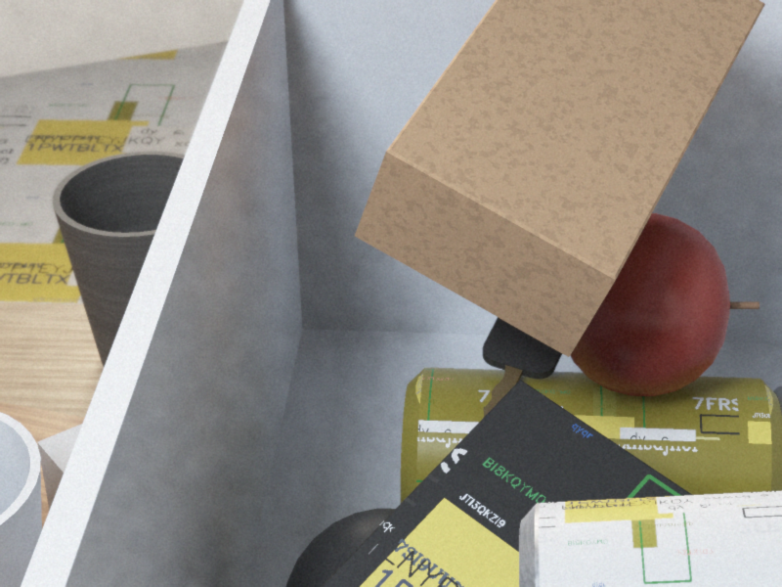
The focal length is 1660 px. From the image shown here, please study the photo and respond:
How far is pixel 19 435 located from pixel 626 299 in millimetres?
197

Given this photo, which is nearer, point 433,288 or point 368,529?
point 368,529

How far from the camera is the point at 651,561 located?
0.380 metres

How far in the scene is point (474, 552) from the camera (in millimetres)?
460

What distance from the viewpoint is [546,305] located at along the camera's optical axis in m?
0.497

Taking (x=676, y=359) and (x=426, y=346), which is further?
(x=426, y=346)

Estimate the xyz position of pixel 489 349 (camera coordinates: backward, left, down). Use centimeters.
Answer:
(-58.6, -3.5, 2.0)

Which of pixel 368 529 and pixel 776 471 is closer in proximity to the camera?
pixel 368 529

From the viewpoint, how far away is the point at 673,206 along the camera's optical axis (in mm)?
676

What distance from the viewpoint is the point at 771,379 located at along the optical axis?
68.7 cm

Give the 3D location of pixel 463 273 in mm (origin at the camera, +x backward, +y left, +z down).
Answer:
(-504, -22, -6)

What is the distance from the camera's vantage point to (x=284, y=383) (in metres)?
0.675

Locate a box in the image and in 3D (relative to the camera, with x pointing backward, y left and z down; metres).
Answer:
[550, 151], at (-0.498, -0.048, -0.043)

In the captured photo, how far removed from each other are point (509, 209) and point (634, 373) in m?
0.093

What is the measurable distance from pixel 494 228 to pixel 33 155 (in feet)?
7.618

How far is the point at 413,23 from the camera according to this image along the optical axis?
0.641 m

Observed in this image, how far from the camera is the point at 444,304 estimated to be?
0.711 metres

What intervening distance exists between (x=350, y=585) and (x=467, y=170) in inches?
4.88
